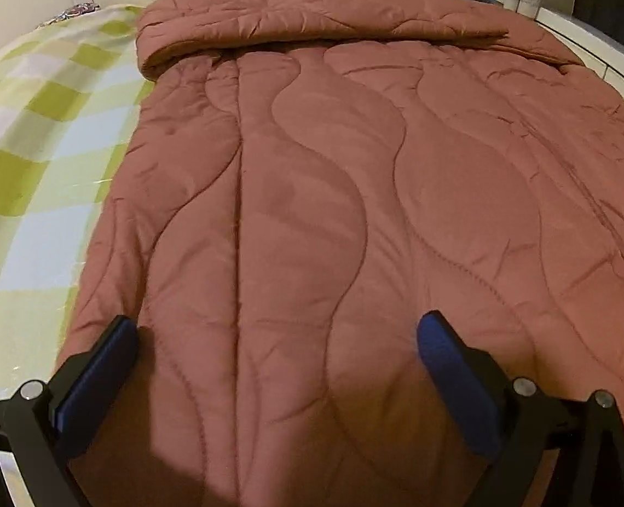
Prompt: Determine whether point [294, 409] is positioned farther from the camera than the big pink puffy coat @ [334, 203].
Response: Nope.

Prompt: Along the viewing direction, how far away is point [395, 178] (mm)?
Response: 150 mm.

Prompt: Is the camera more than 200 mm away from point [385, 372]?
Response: Nope.

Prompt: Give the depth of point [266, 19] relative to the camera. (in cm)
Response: 21.6 cm.

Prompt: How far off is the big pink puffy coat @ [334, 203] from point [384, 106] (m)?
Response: 0.089 m.

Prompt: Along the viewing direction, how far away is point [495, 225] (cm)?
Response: 13.5 cm.

